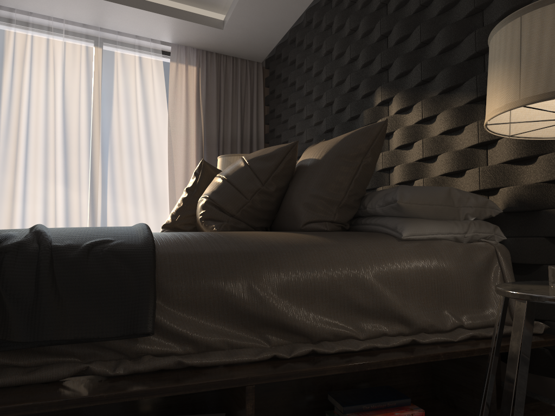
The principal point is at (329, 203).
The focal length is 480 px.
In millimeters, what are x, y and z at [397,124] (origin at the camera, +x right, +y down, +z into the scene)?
(379, -442, 2667)

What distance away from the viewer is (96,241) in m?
1.25

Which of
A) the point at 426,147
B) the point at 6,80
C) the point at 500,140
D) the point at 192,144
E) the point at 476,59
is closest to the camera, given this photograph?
the point at 500,140

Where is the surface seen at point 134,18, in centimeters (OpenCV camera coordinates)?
(-168, -159, 411)

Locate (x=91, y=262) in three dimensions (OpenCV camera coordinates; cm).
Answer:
(-60, 15, 120)

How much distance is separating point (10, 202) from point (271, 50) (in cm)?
269

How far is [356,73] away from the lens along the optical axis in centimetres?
311

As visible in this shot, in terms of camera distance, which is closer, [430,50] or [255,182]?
[255,182]

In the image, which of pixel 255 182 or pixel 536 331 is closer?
pixel 536 331

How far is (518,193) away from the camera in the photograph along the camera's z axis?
1.81 metres

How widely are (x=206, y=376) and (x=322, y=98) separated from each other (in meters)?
2.80

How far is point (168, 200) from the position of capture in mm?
4552

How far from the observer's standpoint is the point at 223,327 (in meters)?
1.32

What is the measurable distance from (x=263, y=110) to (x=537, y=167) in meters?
3.87

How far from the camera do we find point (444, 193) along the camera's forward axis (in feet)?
6.04

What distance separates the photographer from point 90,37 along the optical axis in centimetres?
425

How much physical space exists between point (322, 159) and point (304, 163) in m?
0.10

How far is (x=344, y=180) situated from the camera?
195cm

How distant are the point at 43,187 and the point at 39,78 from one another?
3.01ft

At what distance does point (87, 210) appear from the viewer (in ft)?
13.8

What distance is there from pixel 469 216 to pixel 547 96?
0.92 metres

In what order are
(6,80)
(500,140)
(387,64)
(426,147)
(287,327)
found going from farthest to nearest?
(6,80) > (387,64) > (426,147) > (500,140) > (287,327)

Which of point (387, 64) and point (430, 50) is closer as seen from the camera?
point (430, 50)
